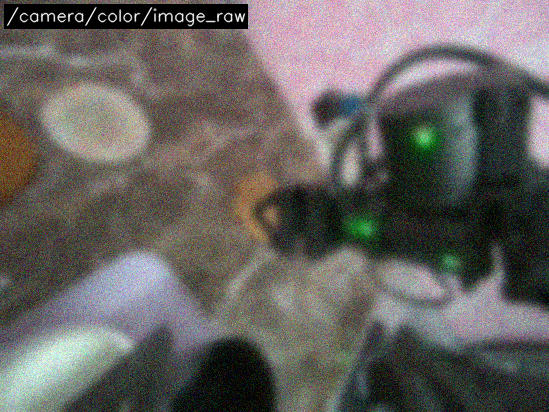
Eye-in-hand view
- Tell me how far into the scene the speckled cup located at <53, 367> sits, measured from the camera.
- About 20.4 cm.
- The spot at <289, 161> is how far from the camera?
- About 47.4 cm.
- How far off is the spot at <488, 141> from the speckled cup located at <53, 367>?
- About 35.2 cm.
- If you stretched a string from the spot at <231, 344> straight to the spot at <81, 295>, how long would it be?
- About 15.3 cm.
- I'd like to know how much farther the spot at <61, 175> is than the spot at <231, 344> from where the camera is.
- About 4.7 cm.
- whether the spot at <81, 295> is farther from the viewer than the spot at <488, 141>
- Yes.
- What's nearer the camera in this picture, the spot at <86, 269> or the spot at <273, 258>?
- The spot at <86, 269>.
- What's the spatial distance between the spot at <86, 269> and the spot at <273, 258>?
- About 23.0 cm.
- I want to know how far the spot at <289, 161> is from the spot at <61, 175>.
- About 34.4 cm.
